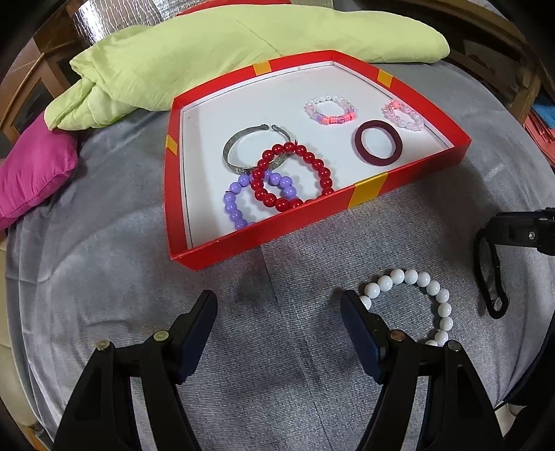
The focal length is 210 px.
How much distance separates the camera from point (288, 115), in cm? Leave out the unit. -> 19.8
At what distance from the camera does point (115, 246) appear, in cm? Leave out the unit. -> 17.6
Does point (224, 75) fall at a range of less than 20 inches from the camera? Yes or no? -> Yes
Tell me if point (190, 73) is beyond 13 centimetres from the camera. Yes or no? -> Yes
